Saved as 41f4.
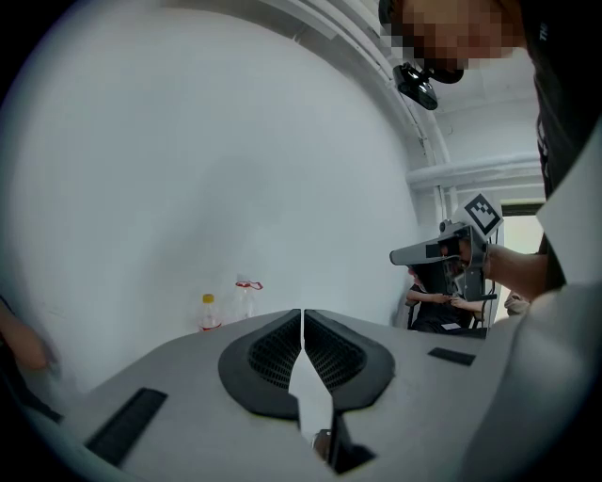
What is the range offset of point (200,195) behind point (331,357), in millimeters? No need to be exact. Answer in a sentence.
That's about 284 millimeters.
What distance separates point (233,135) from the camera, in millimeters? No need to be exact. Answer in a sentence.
The depth is 403 millimeters.
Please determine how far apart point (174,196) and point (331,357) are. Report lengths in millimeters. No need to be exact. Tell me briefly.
490 millimeters
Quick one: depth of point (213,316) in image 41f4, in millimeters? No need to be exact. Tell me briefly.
Close to 367 millimeters.
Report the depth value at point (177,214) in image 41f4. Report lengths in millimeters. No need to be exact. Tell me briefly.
About 320 millimeters from the camera.
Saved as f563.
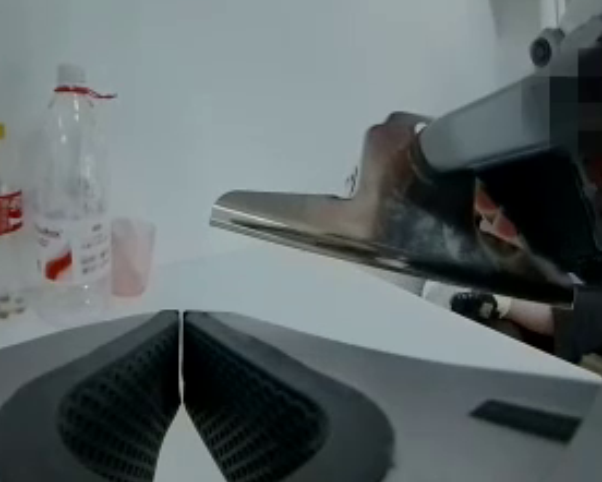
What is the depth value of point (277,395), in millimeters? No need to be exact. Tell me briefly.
82 millimeters or so.
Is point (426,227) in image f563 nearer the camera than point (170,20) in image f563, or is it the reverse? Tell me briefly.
Point (426,227) in image f563, by the look of it.
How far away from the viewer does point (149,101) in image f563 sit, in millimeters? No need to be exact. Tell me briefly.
About 380 millimeters.
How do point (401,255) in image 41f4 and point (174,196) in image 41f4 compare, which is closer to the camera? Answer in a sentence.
I'd say point (401,255) in image 41f4.
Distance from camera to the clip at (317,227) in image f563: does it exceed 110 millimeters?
Yes
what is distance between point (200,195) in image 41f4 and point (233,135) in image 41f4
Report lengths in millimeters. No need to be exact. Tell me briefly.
approx 249 millimeters
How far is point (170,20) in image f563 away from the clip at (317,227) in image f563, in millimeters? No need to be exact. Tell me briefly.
Roughly 377 millimeters.
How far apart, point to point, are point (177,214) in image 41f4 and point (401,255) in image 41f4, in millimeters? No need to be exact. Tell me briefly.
About 525 millimeters.
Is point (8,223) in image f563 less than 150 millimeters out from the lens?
No
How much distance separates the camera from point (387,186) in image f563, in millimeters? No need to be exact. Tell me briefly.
Estimated at 166 millimeters.
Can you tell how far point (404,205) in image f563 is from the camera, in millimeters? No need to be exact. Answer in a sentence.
Its depth is about 162 millimeters.
